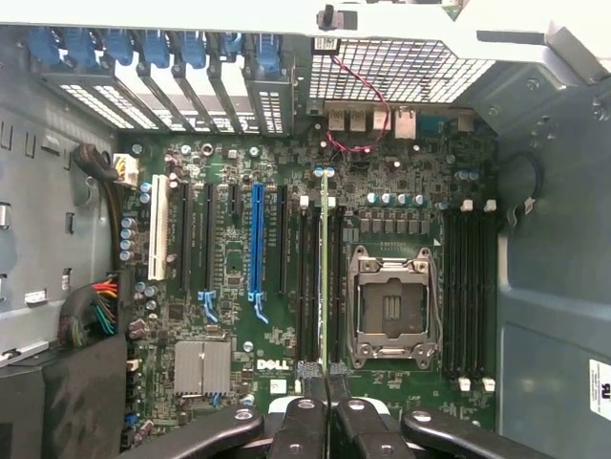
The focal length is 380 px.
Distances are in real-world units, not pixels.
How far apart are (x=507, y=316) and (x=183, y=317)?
0.884 ft

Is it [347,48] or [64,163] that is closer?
[347,48]

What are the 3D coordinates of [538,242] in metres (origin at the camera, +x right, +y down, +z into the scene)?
(0.173, 0.006, 0.276)

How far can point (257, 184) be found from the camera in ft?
1.03

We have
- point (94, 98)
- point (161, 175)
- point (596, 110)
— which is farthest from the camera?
point (161, 175)

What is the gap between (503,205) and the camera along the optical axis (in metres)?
0.32

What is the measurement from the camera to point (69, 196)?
257 millimetres

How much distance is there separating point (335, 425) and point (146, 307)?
25.8 centimetres

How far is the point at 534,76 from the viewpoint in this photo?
0.688 ft

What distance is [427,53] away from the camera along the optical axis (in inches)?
8.57

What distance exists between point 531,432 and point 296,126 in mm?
300

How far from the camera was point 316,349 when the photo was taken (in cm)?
31.5

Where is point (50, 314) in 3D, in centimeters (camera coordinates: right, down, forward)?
(-16.3, 5.1, 23.8)

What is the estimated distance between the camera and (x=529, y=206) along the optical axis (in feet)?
0.93

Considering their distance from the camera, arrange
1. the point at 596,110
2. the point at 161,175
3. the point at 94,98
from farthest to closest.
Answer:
the point at 161,175 > the point at 94,98 > the point at 596,110

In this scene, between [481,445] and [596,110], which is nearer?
[481,445]

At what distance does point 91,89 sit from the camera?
23.3cm

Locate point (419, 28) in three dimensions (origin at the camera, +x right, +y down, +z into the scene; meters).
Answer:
(0.055, -0.098, 0.177)

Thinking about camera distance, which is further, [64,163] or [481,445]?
[64,163]

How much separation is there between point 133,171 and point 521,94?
0.952 ft

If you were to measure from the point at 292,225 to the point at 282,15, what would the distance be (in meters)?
0.17

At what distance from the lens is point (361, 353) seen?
1.027ft

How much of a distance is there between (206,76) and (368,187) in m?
0.16
